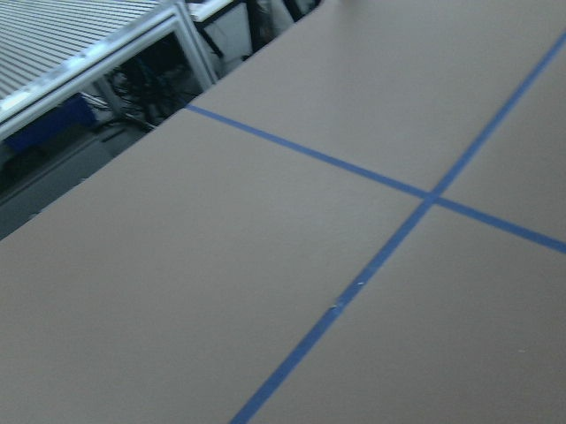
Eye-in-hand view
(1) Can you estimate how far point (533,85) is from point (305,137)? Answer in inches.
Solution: 9.5 in.
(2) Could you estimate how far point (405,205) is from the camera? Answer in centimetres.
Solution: 36.7 cm.
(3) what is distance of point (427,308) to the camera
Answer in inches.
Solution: 11.9 in.
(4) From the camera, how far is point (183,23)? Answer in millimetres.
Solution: 842 mm.
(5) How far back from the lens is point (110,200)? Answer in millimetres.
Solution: 477 mm.
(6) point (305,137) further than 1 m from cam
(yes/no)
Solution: No.
